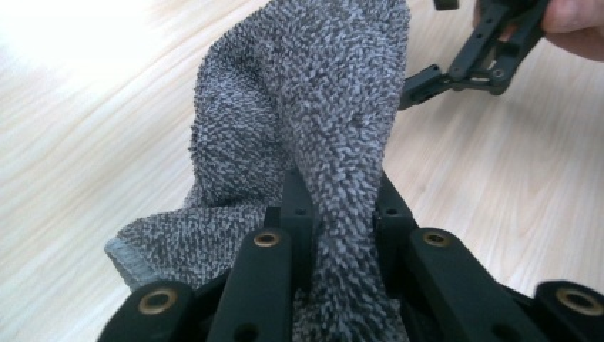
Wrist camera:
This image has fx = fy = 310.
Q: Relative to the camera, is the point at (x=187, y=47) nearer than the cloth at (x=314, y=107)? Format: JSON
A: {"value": false}
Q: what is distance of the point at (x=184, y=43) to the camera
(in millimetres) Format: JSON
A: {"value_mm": 247}
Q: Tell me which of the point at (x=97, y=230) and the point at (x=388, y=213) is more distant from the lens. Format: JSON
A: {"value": "point at (x=97, y=230)"}
